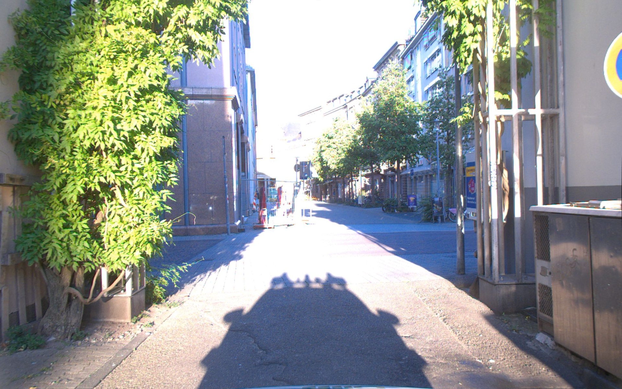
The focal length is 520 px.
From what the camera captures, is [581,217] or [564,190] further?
[564,190]

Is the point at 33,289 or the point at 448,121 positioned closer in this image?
the point at 33,289

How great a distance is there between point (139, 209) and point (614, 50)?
4866mm

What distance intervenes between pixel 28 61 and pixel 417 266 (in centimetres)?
698

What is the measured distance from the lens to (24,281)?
5580 millimetres

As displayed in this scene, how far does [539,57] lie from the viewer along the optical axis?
6.29 m

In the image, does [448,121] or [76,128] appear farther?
[448,121]

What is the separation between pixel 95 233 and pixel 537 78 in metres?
5.84

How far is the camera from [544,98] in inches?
247

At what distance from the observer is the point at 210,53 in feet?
22.0

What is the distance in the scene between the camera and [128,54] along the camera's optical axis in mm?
5856

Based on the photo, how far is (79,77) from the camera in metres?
5.73

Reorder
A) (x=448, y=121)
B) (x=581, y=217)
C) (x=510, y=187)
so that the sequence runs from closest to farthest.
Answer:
(x=581, y=217) → (x=510, y=187) → (x=448, y=121)

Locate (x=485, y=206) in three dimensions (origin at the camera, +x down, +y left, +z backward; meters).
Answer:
(0.18, -2.22, -6.86)

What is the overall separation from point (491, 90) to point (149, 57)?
4.09m

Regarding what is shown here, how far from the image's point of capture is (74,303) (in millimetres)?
5591

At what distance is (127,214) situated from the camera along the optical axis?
228 inches

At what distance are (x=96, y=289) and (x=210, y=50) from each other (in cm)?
320

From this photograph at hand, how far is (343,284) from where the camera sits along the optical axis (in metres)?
8.05

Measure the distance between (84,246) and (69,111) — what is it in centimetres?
142

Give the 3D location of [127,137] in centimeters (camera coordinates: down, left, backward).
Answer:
(-57, 211, -585)

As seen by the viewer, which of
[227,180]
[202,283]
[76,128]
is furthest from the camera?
[227,180]

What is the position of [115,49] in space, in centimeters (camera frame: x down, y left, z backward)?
(-152, 225, -587)
